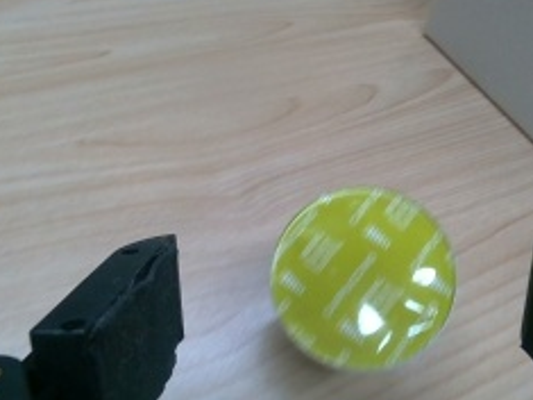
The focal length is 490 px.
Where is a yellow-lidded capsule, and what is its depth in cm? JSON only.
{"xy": [364, 276], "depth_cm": 13.5}
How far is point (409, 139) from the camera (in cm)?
22.9
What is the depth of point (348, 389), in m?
0.156
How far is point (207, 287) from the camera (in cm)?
17.1
